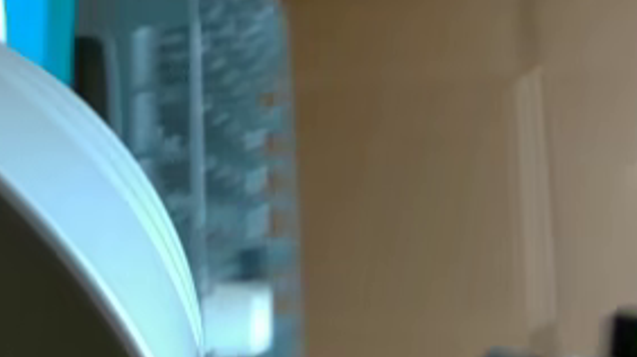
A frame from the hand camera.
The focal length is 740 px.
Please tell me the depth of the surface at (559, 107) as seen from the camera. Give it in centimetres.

116.7 cm

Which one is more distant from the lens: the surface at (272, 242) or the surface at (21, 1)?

The surface at (272, 242)

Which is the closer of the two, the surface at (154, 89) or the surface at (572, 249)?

The surface at (154, 89)

